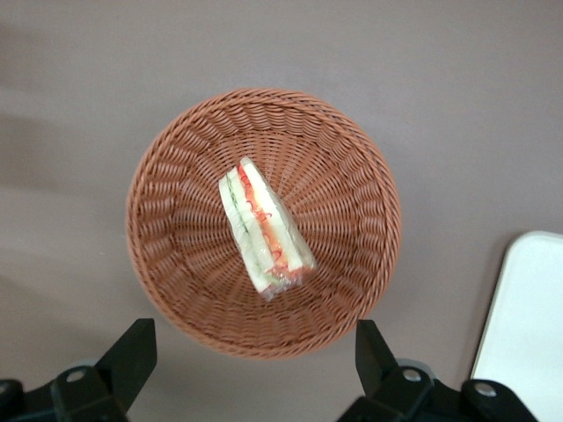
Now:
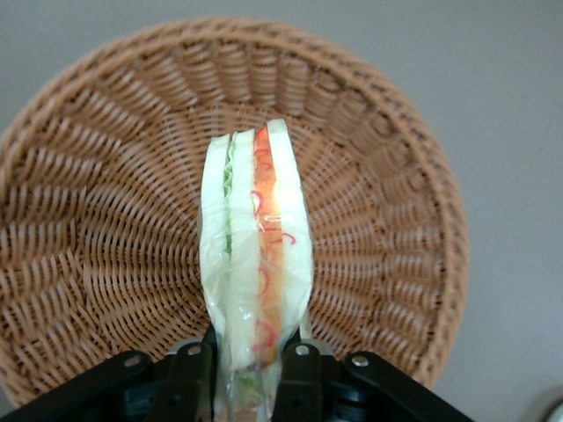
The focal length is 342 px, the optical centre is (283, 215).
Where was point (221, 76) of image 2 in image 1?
[217, 127]
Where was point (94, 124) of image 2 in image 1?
[163, 179]
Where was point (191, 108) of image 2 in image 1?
[208, 149]
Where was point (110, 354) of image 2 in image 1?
[217, 300]
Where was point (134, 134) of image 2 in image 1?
[184, 176]
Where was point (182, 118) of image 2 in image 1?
[205, 156]
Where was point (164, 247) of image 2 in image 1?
[223, 231]
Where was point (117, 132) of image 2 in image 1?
[175, 178]
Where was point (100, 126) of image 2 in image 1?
[166, 179]
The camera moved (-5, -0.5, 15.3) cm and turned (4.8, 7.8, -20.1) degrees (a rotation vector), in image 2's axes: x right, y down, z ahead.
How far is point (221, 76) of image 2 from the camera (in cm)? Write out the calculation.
Match in image 1: (217, 127)
Lens distortion: small
Without the rotation = (217, 127) rotated by (-4.8, -7.8, 20.1) degrees = (200, 129)
Disparity in y = 129 − 76 = 53 px
Pixels from centre = 129 − 215 = -86 px
Depth = (focal length × move down − pixels from centre × move ahead) / disparity = (342 × (-0.5) − (-86) × 15.3) / 53 = (-171 − (-1315.8)) / 53 = 1144.8 / 53 = 21.6 cm
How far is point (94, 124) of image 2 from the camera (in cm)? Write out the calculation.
Match in image 1: (163, 179)
Lens distortion: small
Without the rotation = (163, 179) rotated by (-4.8, -7.8, 20.1) degrees = (126, 157)
Disparity in y = 157 − 124 = 33 px
Pixels from centre = 157 − 215 = -58 px
Depth = (focal length × move down − pixels from centre × move ahead) / disparity = (342 × (-0.5) − (-58) × 15.3) / 33 = (-171 − (-887.4)) / 33 = 716.4 / 33 = 21.7 cm
